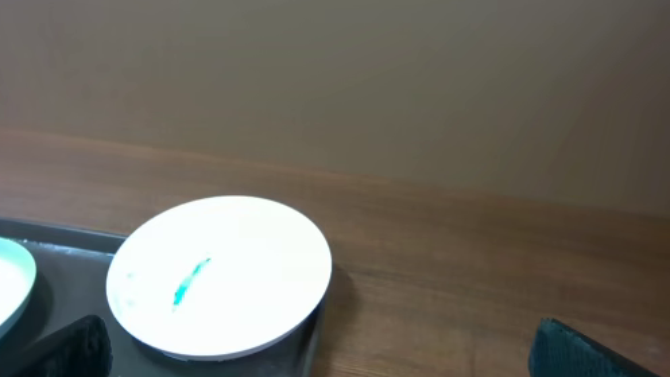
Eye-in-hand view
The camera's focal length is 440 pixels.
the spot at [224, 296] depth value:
364 millimetres
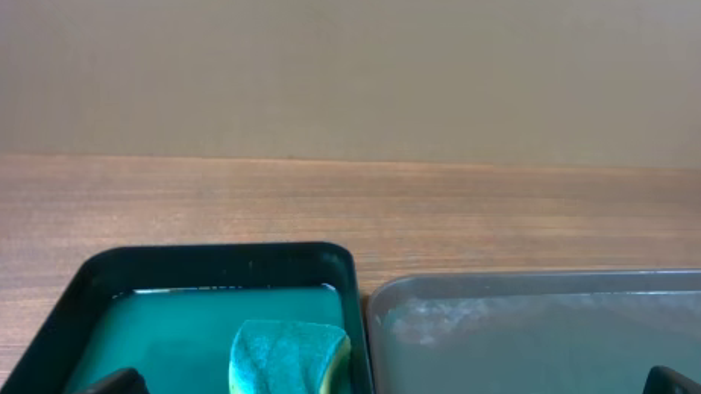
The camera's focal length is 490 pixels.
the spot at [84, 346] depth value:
330 millimetres
